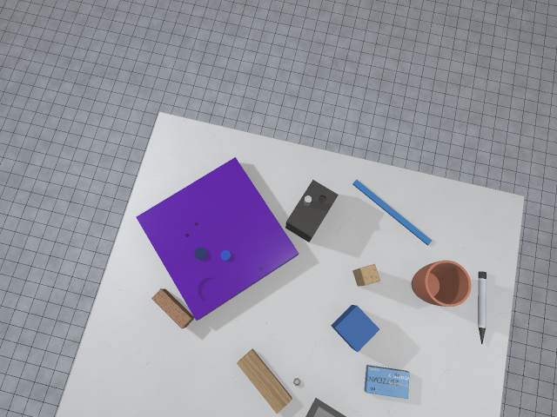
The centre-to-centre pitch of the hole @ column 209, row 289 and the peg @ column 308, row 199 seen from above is 19.1 cm.
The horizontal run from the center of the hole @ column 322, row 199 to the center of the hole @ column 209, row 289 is 21.2 cm.
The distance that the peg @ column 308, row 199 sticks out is 2.3 cm.
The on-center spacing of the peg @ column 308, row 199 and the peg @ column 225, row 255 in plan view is 14.3 cm.
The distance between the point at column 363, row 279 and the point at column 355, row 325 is 6.6 cm.
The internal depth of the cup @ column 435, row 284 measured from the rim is 7.9 cm.
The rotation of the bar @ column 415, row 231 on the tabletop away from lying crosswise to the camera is 41°.
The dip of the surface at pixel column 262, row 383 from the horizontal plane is 0°.
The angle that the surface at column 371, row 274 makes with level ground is 0°.
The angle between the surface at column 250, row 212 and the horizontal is 0°.
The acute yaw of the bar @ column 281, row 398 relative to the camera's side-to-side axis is 49°.
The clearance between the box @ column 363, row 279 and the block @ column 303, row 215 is 8.0 cm.
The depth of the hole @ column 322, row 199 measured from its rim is 0.6 cm.
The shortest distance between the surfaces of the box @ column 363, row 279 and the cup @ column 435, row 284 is 5.4 cm.
